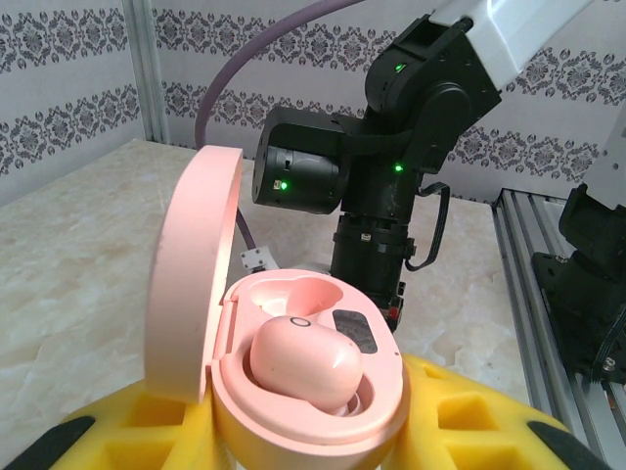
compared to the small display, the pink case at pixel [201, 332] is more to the left in this shot.
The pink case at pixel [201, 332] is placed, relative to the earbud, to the left in this shot.
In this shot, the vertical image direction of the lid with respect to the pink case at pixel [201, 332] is up.
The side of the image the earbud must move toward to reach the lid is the left.
